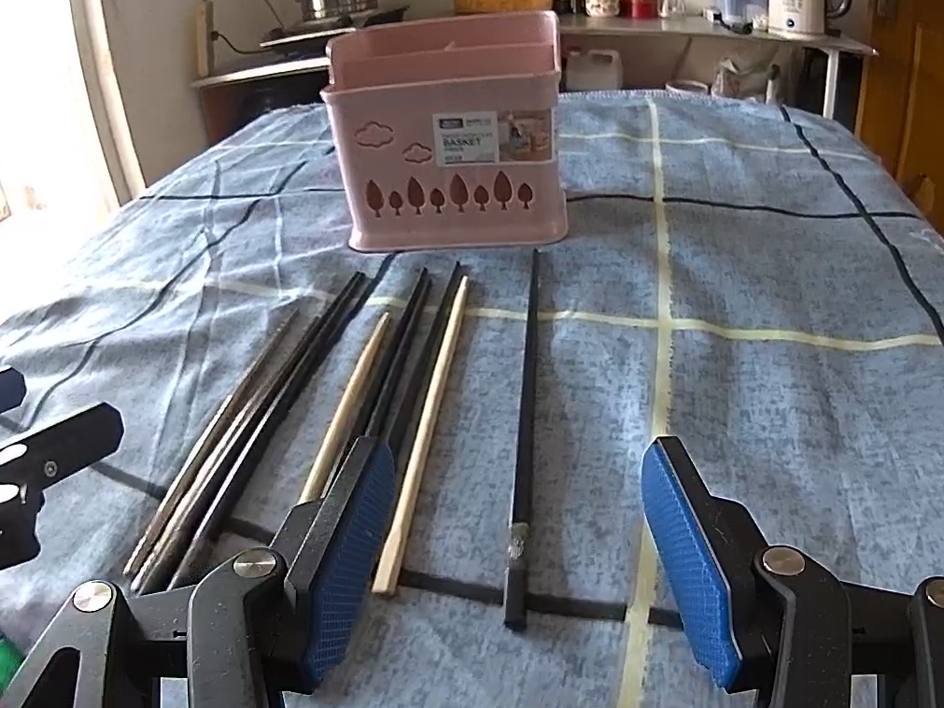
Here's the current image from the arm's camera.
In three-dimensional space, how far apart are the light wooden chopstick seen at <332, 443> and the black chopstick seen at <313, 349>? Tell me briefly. Roughly 7.1 cm.
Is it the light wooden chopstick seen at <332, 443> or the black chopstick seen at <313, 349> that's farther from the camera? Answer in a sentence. The black chopstick is the more distant one.
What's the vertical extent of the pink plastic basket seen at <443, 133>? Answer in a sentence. It's 12.3 cm tall.
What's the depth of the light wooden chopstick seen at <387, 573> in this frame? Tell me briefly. Somewhere near 17.7 cm.
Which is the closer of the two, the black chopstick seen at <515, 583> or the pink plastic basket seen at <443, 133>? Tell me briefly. Should be the black chopstick.
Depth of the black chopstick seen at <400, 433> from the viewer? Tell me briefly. 23.5 cm from the camera.
